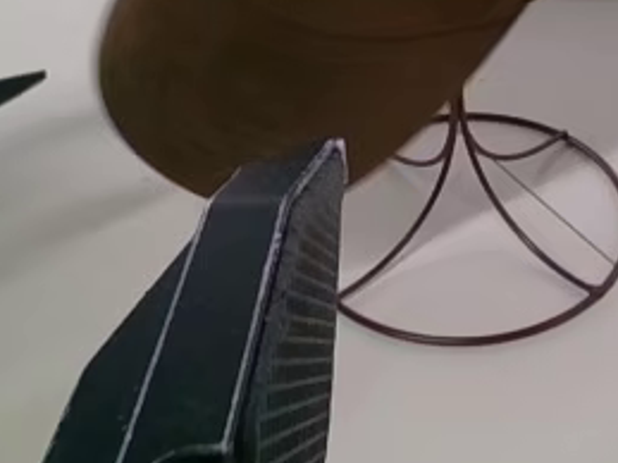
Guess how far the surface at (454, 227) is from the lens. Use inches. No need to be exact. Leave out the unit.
18
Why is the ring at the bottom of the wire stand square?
The ring isn't square; it is round.
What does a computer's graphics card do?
It processes and produces the images shown on the screen.
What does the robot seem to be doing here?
Handling a brown object
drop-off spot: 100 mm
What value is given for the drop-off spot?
100 mm
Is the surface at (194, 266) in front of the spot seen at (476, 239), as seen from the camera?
Yes
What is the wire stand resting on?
The wire stand is resting on a pale, whitish surface.
